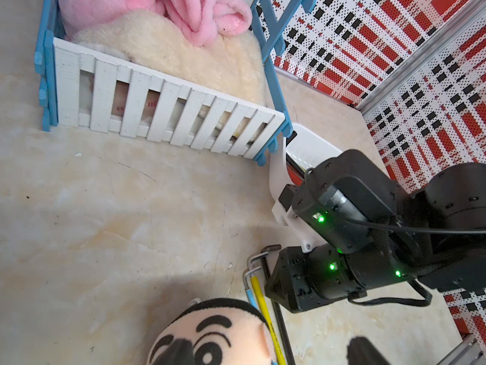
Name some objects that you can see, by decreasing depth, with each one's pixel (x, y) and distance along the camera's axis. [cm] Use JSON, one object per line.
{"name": "white plastic bin", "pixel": [307, 149], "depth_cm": 52.8}
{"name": "cream fluffy cushion", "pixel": [233, 66], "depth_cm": 38.8}

